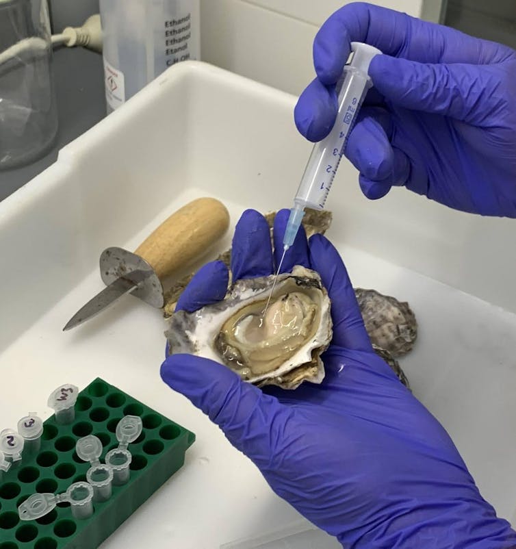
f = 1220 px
[INFO] the opened oyster seen at (262,334) real width (centimeters): 5.5
[INFO] the microcentrifuge tube seen at (51,500) real width (centimeters): 1.4
[INFO] the microcentrifuge tube seen at (51,500) / the oyster shucking knife seen at (157,257) distance (centimeters): 18.1
